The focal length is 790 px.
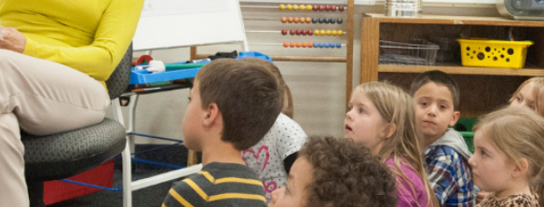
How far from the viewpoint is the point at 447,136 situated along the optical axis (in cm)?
197

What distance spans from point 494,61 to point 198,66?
130cm

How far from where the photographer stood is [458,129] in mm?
3354

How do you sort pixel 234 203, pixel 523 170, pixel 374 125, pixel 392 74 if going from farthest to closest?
pixel 392 74 > pixel 374 125 > pixel 523 170 > pixel 234 203

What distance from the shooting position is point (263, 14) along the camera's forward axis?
3487 millimetres

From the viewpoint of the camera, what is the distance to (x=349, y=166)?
112 centimetres

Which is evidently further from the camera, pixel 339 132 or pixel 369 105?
pixel 339 132

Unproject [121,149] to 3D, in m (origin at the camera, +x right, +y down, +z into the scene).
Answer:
(-0.34, 0.11, 1.84)

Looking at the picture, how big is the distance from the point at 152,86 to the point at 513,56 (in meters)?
1.49

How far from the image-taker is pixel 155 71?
2.40 m

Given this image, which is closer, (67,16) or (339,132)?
(67,16)

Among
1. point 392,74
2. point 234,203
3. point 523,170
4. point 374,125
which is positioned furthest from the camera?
point 392,74

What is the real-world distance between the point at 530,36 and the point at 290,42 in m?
1.05

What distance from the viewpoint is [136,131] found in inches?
141

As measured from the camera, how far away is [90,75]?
6.15ft

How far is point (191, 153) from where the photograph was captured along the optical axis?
2.92m

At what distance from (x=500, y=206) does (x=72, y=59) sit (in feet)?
3.25

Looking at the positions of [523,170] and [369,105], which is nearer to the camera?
[523,170]

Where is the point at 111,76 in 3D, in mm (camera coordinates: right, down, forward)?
(-392, -64, 1989)

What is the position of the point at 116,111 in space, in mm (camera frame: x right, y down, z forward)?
(-473, 26, 2477)

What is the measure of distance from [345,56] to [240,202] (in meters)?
2.33

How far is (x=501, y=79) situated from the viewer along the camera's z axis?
350 centimetres

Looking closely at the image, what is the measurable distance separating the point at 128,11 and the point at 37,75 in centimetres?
42
